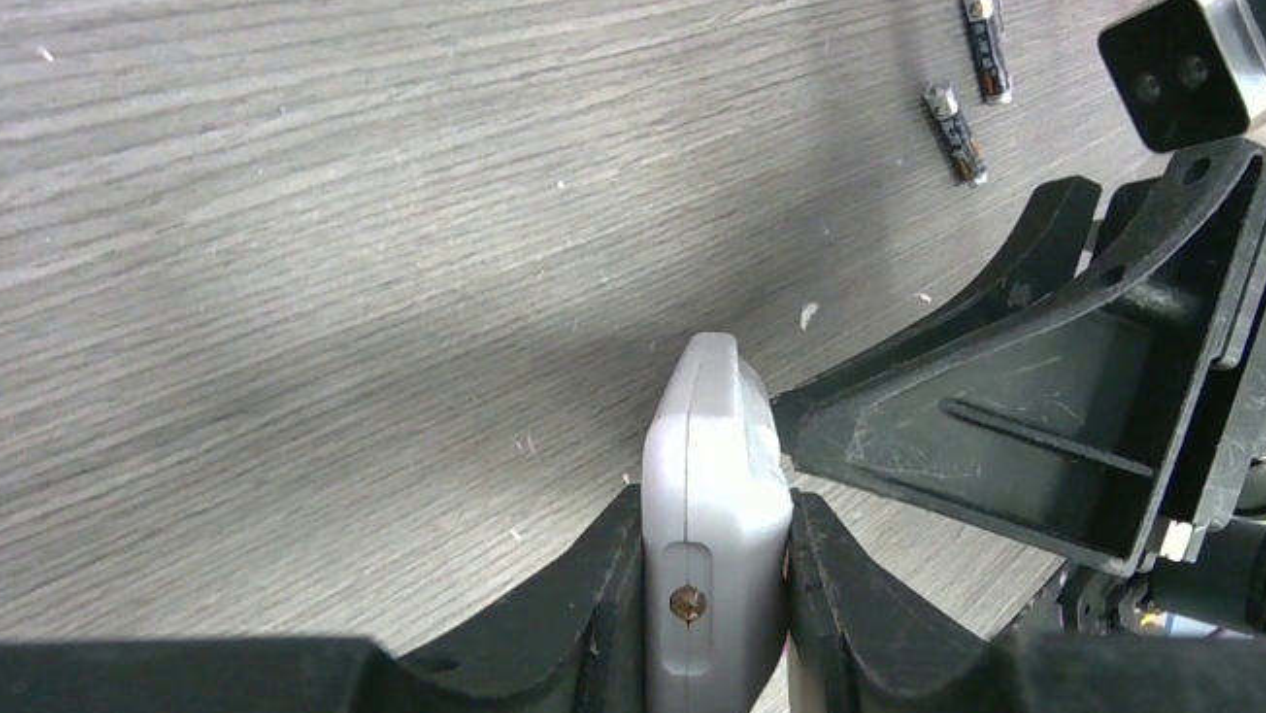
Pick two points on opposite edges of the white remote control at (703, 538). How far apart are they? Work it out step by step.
True span ≈ 2.0 cm
Edges: (643, 538), (787, 538)
Span in the image = 787 - 643 = 144 px
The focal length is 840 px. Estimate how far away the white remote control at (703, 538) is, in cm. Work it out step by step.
Distance = focal length * true span / span in the image = 840 * 2.0 / 144 = 11.7 cm
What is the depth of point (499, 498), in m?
0.202
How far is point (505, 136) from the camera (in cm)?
19.0
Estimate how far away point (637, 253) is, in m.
0.219
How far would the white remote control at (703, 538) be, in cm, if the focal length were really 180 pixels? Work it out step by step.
Distance = focal length * true span / span in the image = 180 * 2.0 / 144 = 2.5 cm
